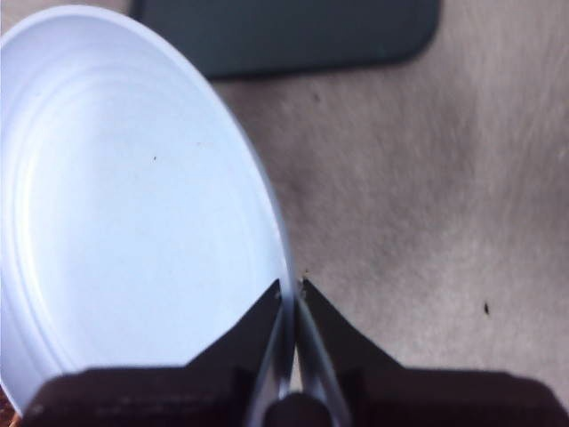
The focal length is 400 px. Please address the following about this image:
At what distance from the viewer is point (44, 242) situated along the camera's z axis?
20.9 centimetres

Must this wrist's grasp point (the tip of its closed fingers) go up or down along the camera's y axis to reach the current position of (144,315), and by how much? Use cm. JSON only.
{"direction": "down", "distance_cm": 2.3}

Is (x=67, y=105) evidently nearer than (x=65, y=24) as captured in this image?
No

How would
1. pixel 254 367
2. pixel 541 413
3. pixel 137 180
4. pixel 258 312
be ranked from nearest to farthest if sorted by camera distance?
pixel 541 413
pixel 254 367
pixel 258 312
pixel 137 180

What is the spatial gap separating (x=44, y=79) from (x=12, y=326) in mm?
132

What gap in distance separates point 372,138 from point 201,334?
0.157 metres

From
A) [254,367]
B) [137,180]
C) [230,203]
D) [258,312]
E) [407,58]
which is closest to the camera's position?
[254,367]

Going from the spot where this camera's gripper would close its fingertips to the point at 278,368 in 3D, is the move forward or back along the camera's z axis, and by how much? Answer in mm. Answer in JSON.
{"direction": "back", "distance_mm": 27}

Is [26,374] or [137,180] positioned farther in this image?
[26,374]

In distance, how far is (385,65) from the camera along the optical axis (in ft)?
0.839

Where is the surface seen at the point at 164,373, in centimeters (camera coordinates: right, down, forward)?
(-1.8, 2.3, 5.7)

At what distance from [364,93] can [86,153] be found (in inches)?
6.61

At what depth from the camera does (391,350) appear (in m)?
0.232

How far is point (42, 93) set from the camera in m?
0.179

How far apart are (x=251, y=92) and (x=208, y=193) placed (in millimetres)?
166

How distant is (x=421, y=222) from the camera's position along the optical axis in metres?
0.234

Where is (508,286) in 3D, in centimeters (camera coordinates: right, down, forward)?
(11.3, 3.9, 21.0)

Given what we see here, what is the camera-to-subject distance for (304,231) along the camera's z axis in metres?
0.266

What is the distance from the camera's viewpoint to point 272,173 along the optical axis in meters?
0.283

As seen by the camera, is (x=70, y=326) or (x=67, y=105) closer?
(x=67, y=105)

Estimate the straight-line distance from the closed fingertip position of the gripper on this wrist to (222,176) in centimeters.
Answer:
5.0

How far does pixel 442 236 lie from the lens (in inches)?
8.98

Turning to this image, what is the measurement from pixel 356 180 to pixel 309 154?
0.038 metres

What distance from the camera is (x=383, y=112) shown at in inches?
9.97

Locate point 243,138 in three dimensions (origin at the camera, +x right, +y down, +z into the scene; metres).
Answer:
(-0.014, -0.022, 0.118)

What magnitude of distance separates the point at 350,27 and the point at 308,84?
4.5 cm

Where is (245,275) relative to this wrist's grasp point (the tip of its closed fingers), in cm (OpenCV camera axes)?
(-1.7, -0.2, 2.0)
